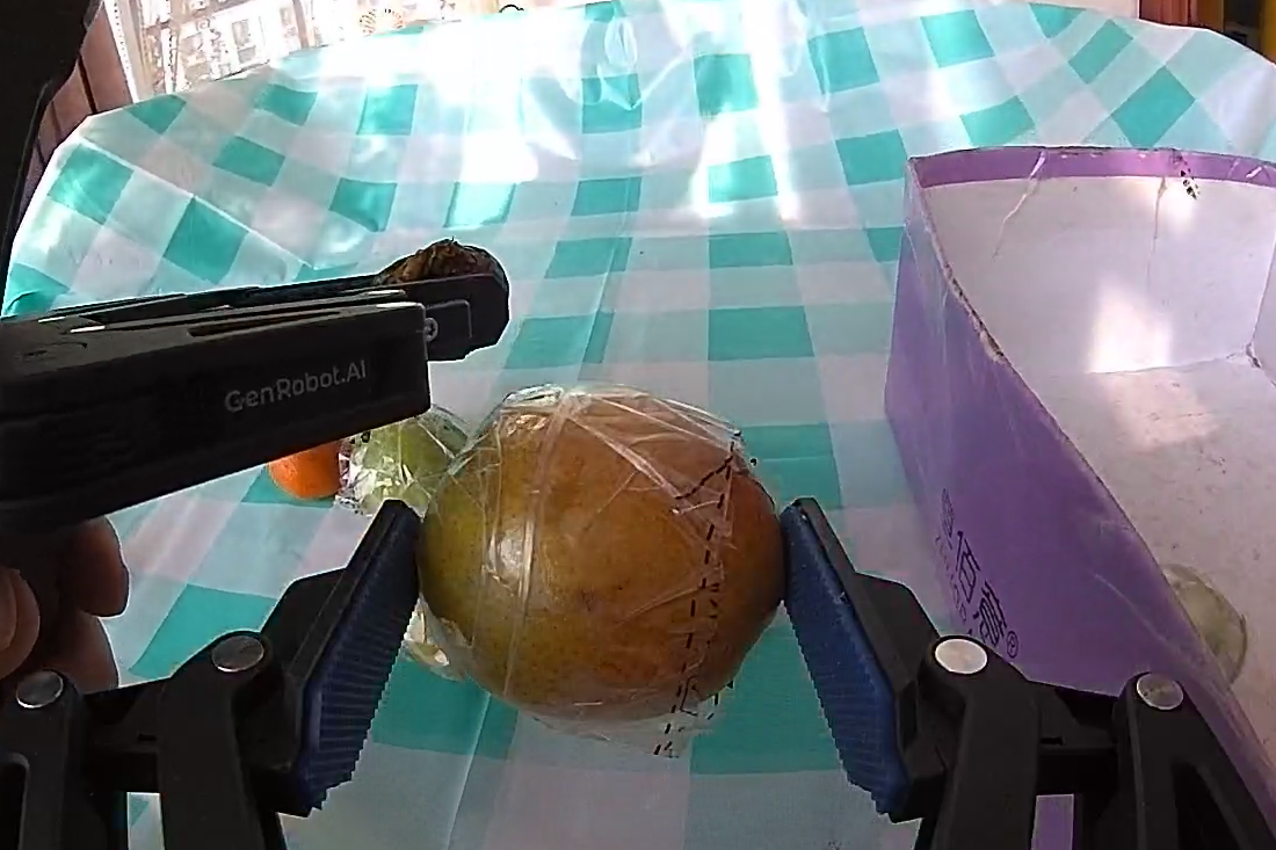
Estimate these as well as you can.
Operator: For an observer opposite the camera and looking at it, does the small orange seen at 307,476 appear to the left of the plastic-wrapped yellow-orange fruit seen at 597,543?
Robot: no
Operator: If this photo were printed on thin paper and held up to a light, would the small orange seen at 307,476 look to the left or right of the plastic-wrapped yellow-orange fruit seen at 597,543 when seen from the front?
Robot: left
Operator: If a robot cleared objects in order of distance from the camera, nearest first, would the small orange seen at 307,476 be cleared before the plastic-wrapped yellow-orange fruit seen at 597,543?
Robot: no
